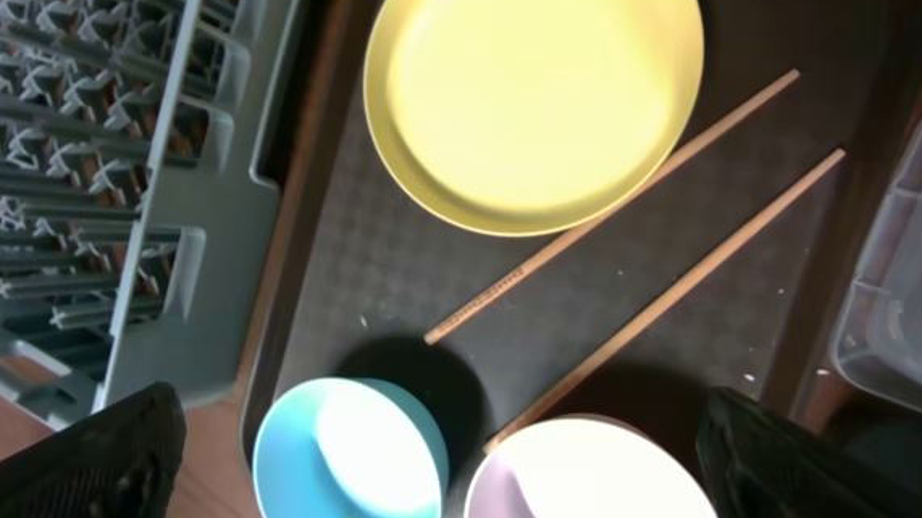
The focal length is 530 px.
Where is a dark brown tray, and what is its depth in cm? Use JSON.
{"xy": [377, 267], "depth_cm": 33.4}
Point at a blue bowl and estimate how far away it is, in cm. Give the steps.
Position in the image: (351, 465)
Edges: (254, 455), (446, 455)
Span in the image = 446 - 254 = 192 px
Actual span ≈ 11.6 cm
Distance from the camera = focal length × actual span / span in the image = 530 × 11.6 / 192 = 32.0 cm
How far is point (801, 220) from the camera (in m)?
0.253
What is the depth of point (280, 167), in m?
0.359
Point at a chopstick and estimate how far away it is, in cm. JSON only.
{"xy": [767, 94], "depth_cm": 25.8}
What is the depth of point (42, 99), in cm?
43.6
